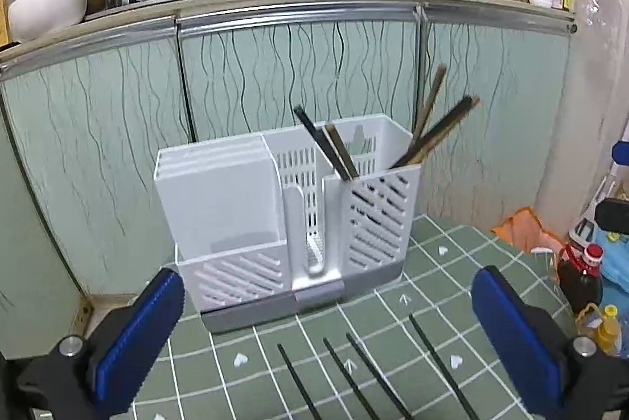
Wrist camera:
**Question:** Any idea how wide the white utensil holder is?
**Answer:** ~23.7 centimeters

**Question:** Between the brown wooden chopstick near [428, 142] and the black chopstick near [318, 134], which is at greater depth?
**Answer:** the brown wooden chopstick

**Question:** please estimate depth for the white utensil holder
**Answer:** ~33.9 centimeters

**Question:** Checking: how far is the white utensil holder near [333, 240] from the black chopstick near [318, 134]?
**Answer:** ~13.7 centimeters

